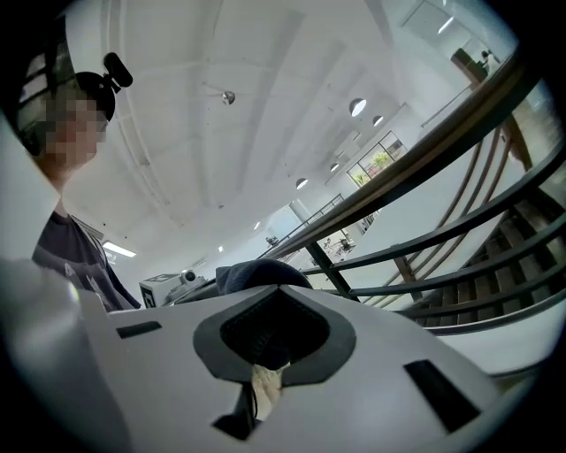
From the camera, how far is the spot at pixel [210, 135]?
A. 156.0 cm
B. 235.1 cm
B
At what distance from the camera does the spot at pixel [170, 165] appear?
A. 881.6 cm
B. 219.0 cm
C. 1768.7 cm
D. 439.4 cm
B
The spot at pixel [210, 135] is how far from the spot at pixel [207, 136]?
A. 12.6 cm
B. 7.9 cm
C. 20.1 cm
B
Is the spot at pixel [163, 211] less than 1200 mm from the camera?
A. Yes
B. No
B
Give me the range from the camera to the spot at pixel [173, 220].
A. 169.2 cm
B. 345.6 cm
B
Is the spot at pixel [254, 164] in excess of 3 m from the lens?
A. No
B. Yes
B
